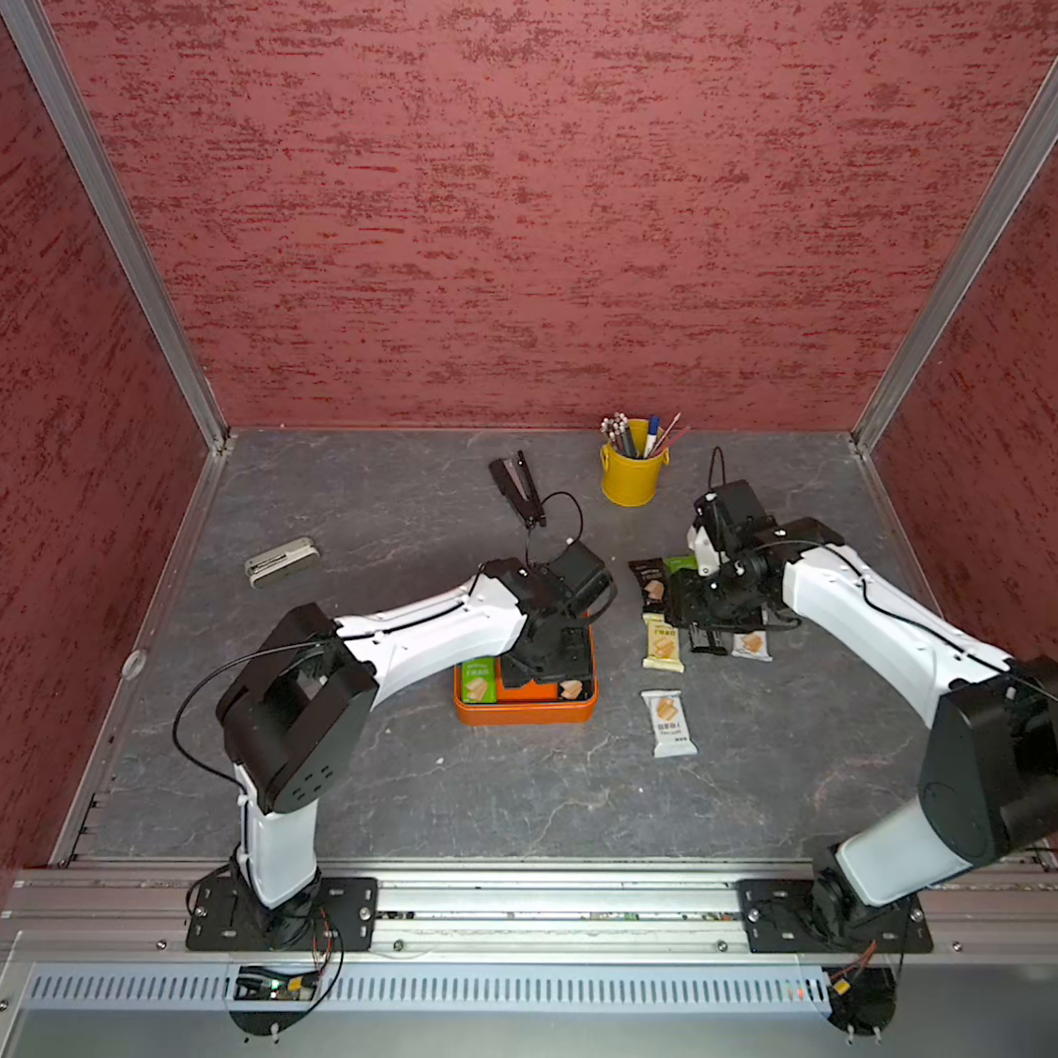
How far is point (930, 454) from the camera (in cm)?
109.9
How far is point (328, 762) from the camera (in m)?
0.492
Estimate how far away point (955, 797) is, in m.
0.468
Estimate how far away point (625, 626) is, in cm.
99.0
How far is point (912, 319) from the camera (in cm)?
108.5
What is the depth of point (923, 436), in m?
1.115
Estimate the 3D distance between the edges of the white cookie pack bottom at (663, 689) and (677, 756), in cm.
8.4
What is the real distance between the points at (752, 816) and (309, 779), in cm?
58.6
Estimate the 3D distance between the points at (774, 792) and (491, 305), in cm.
78.8
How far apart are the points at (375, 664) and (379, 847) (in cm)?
42.6
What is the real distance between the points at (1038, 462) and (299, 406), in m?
1.127
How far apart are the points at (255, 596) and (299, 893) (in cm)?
47.0
